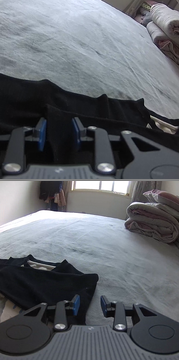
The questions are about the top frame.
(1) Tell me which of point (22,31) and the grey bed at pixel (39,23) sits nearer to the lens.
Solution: Point (22,31) is nearer the lens.
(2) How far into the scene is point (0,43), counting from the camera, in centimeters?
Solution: Depth: 21.5 cm.
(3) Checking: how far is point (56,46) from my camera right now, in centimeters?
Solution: 29.1 cm.
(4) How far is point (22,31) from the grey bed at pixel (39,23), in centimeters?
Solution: It comes to 6.9 cm.
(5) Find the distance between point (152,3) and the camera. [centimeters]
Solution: Approximately 177.3 cm.
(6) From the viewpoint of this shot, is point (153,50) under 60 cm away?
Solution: No
